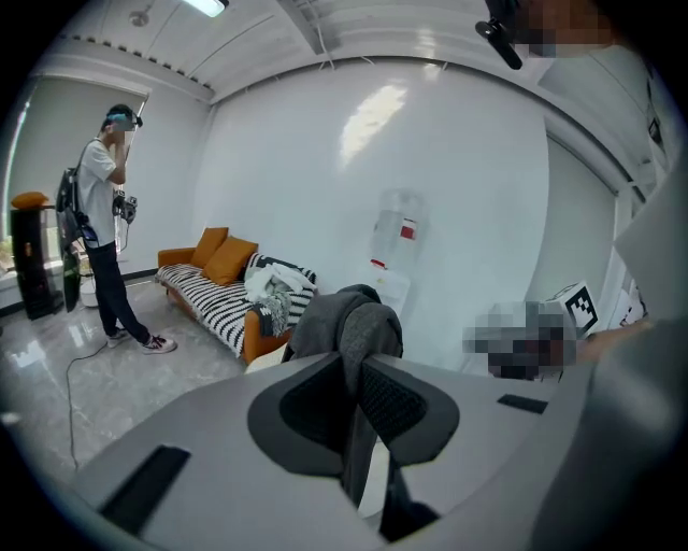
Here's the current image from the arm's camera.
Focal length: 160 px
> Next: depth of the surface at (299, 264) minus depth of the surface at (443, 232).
The gap is 0.36 m.
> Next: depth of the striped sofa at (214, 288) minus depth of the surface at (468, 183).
The gap is 0.23 m.
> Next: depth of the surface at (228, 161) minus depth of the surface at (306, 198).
The gap is 0.20 m.
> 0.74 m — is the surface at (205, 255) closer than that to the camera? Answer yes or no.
No.
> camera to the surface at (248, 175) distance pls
That's 1.37 m.
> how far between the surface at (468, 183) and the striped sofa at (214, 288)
roughly 2.04 m
